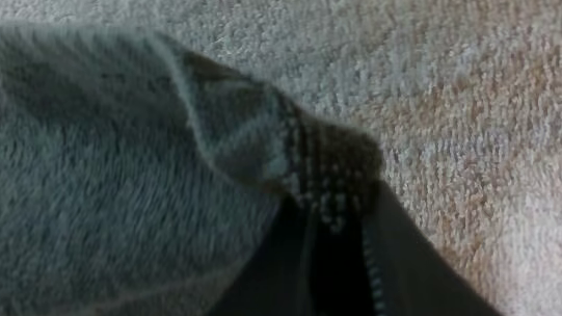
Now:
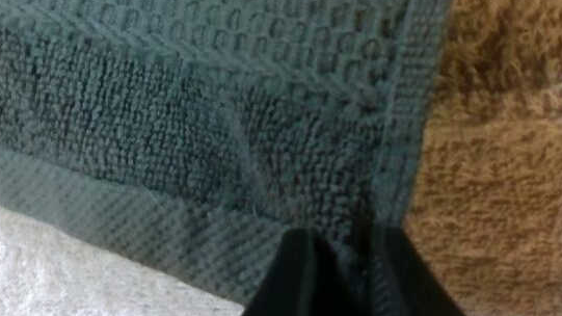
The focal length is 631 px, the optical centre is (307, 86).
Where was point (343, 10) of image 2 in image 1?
out of view
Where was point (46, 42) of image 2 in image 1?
out of view
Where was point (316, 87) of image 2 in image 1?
out of view
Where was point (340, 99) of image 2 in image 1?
out of view
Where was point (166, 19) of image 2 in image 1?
out of view
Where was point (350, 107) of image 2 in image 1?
out of view
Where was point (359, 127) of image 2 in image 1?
out of view
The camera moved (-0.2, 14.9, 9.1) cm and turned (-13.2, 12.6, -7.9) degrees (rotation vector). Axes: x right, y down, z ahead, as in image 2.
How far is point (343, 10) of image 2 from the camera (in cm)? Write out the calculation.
Same point in image 1: out of view, so can't triangulate
Estimated depth ≈ 13.3 cm
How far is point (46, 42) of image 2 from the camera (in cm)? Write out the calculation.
Same point in image 1: out of view, so can't triangulate
Estimated depth ≈ 15.7 cm
